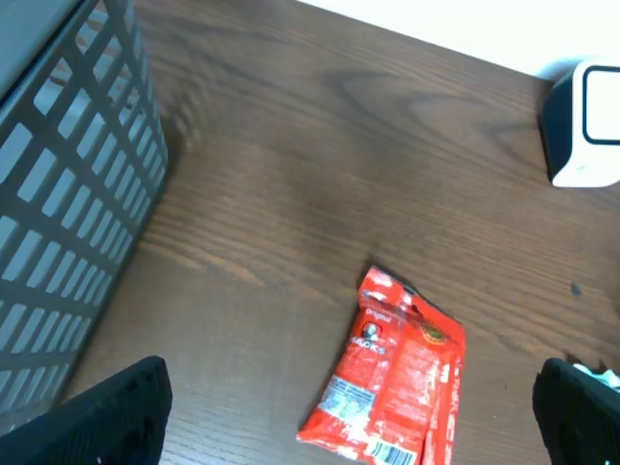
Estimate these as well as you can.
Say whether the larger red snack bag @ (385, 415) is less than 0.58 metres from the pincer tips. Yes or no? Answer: Yes
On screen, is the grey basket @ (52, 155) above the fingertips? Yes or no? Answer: Yes
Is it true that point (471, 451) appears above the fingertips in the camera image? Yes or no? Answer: No
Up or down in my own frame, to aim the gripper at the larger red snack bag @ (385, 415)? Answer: Down
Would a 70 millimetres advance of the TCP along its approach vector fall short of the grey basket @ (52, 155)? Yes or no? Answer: Yes
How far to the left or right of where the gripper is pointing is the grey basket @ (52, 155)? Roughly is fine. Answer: 0.14 metres left
